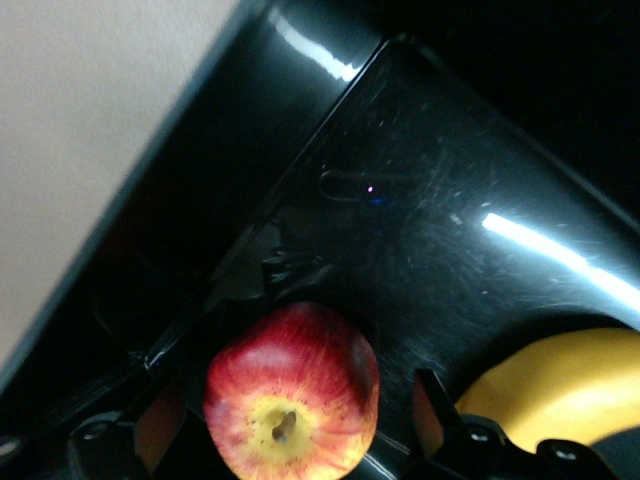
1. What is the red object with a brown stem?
An apple
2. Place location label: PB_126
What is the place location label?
PB_126
3. Estimate how far from the lens the spot at (382, 181) is. In centimeters, please.
18.3 centimeters
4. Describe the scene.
A shiny black bin or tray is seen from above, with light reflecting off its scratched surface. Fruit lies near the bottom of the view, close to the dark gripper fingers. A plain pale surface shows at the upper left.
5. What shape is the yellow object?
Curved
6. how far the spot at (385, 86) from the apple at (292, 391)
In centimeters, please.
13.5 centimeters
7. What's the front-to-back distance from the apple at (292, 391) to the spot at (122, 144), relative to the camera? In centimeters, please.
6.8 centimeters
8. The spot at (267, 328) nearer to the lens than the spot at (446, 449)? True or false?
false
